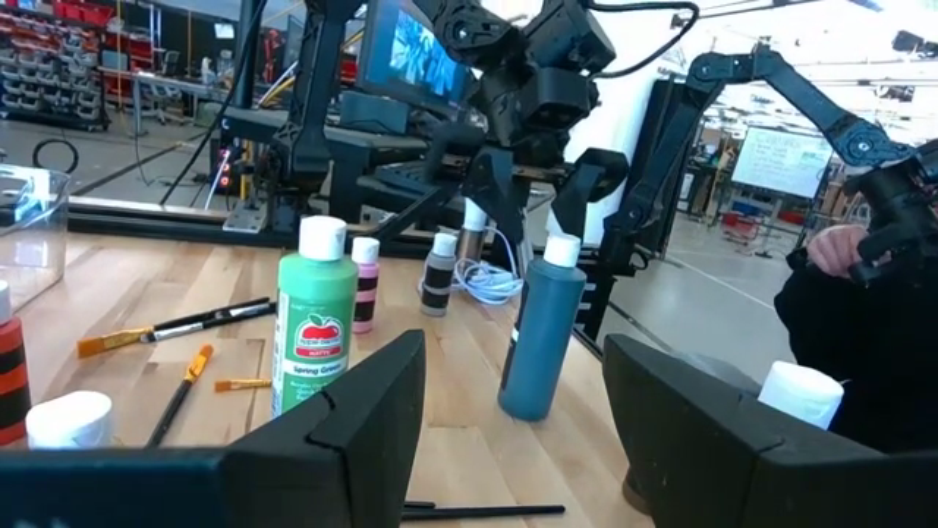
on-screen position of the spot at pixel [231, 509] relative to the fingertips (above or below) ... below
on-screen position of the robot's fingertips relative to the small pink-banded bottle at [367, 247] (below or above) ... below
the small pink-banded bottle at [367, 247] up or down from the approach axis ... down
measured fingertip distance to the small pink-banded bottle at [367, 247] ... 0.410 meters
